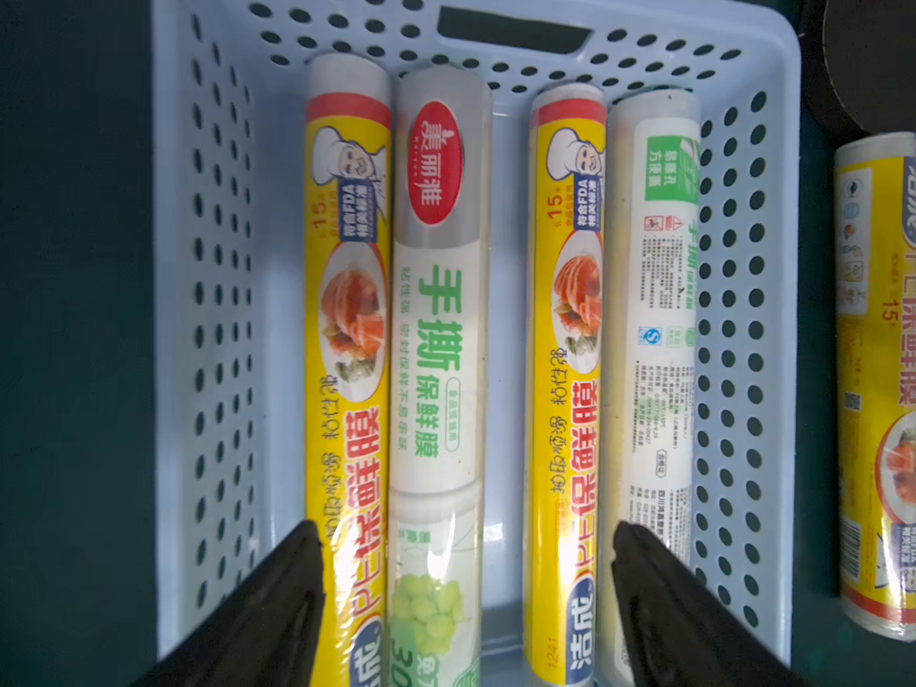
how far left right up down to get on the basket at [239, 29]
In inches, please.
Left 3.8 inches and up 4.6 inches
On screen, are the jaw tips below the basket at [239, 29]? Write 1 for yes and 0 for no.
1
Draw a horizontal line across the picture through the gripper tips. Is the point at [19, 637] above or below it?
Below
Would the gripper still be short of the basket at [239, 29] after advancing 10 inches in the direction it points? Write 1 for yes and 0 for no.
0
